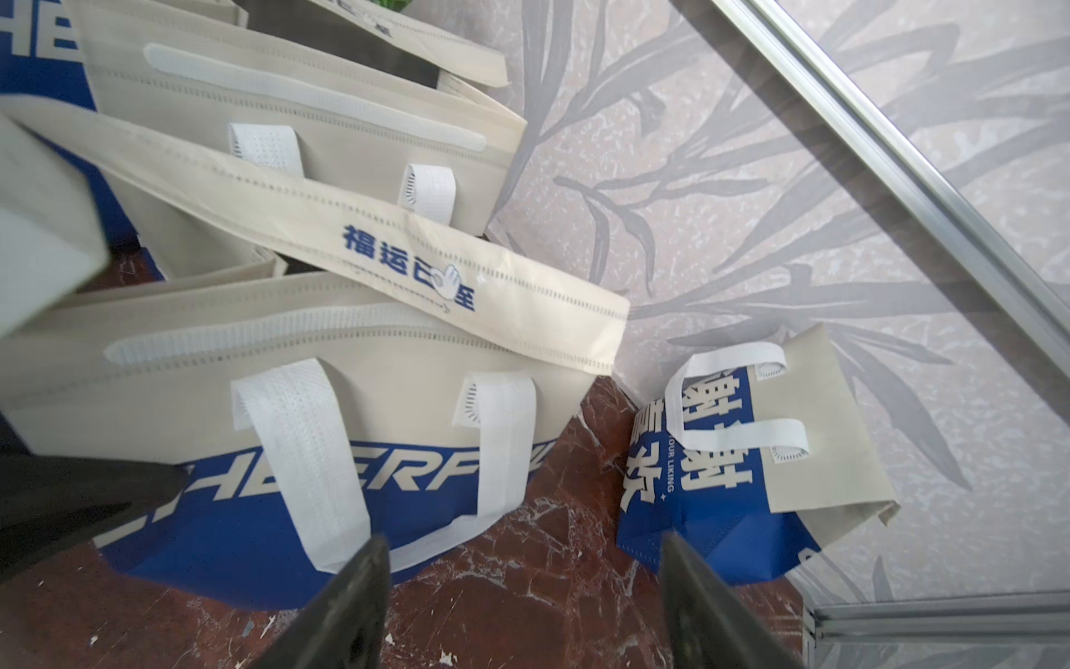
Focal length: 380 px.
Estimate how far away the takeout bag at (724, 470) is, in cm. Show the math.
Real size ≈ 24.7 cm
Opposite edges: (619, 516), (859, 413)
Size in pixels = √((859 - 619)² + (516 - 413)²) = 261 px
Distance from the camera = focal length × real size / size in pixels = 380 × 24.7 / 261 = 36.0 cm
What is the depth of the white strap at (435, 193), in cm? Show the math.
Real size ≈ 3.5 cm
Opposite edges: (401, 185), (455, 198)
Size in pixels = √((455 - 401)² + (198 - 185)²) = 56 px
Distance from the camera = focal length × real size / size in pixels = 380 × 3.5 / 56 = 23.8 cm
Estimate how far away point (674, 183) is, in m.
0.473
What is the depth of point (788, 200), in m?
0.420
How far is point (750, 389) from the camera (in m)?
0.396
